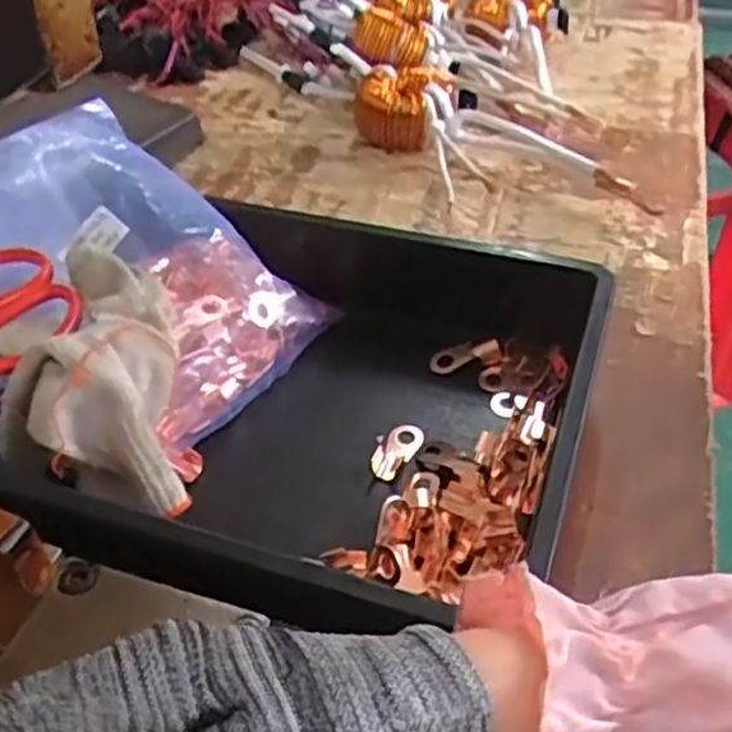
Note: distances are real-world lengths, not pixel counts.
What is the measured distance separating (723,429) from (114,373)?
112.4 centimetres

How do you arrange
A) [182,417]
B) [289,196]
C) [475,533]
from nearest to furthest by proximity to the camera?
[475,533], [182,417], [289,196]

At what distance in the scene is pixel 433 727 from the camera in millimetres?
212

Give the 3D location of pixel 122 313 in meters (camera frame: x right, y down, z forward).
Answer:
(-0.129, -0.028, 0.438)

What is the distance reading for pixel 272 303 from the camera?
19.61 inches

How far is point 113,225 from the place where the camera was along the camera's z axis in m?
0.487

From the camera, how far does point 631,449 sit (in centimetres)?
45.8

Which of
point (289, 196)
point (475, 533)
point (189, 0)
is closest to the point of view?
point (475, 533)

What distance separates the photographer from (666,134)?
26.93 inches

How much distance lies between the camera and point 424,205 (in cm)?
63.3

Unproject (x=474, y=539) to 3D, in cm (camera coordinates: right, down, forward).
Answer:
(5.3, 8.4, 40.0)

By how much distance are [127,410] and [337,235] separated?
19.1 cm

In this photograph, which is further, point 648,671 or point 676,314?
point 676,314

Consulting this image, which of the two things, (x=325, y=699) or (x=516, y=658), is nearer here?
(x=325, y=699)

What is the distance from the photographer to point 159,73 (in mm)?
809

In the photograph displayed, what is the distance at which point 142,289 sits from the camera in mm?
444

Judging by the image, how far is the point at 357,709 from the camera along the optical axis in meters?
0.205

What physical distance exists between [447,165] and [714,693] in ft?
1.572

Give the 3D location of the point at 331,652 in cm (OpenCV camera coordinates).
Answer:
(-0.9, 7.6, 21.7)

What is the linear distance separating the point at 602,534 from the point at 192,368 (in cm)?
23.1

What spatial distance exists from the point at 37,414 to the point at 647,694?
282 millimetres

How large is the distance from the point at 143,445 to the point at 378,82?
1.395ft

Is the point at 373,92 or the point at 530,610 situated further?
the point at 373,92
